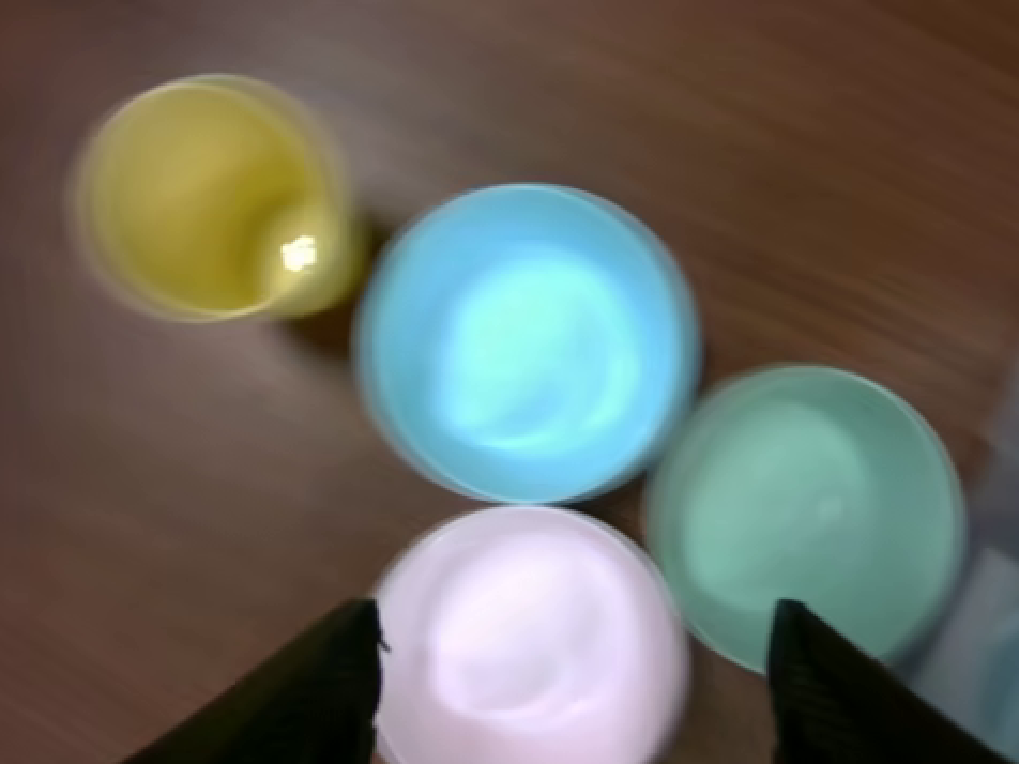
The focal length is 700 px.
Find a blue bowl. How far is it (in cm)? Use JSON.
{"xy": [527, 341], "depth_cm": 30.5}
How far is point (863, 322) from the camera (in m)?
0.315
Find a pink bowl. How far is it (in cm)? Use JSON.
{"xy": [531, 640], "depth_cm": 30.4}
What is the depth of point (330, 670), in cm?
7.7
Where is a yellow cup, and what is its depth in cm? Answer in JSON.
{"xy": [204, 197], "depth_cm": 25.7}
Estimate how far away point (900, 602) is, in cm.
27.7
